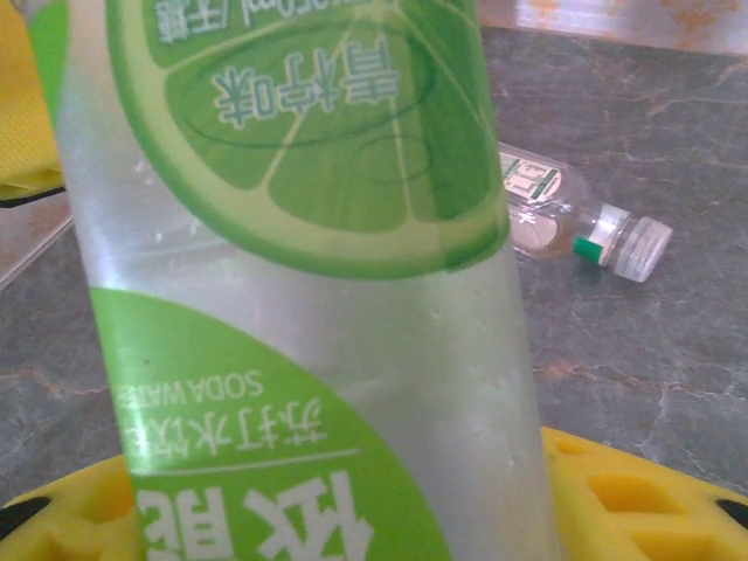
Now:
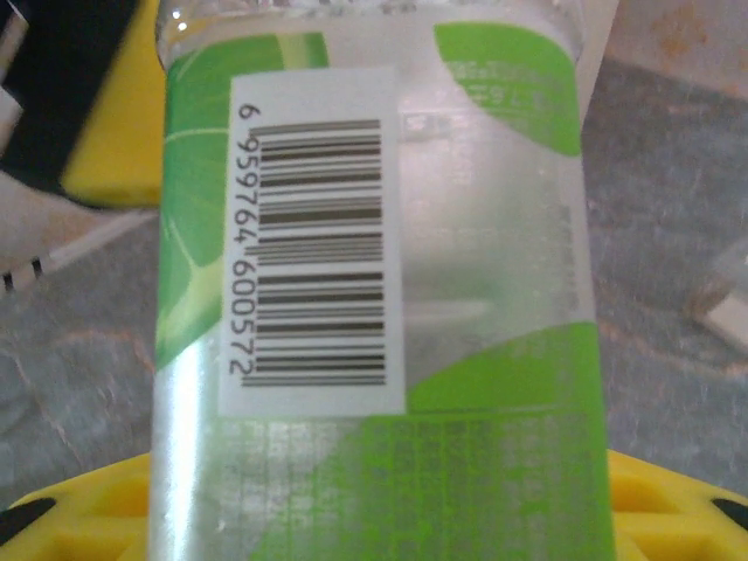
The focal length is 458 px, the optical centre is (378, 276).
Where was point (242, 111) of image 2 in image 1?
out of view
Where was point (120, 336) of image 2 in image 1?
[21, 371]
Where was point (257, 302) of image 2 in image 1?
out of view
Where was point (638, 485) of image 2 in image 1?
moved
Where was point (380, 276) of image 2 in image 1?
out of view
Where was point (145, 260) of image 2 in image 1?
[30, 303]
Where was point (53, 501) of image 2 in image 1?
on the gripper
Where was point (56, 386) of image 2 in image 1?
out of view
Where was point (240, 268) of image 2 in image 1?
out of view
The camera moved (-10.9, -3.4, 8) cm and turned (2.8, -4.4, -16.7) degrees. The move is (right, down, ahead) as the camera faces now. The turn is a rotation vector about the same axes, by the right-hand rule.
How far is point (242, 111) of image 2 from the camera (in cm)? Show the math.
Same point in image 1: out of view, so can't triangulate
Depth by eye ≈ 5.4 cm
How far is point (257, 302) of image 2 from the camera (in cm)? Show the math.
Same point in image 1: out of view, so can't triangulate
Depth by eye ≈ 5.0 cm
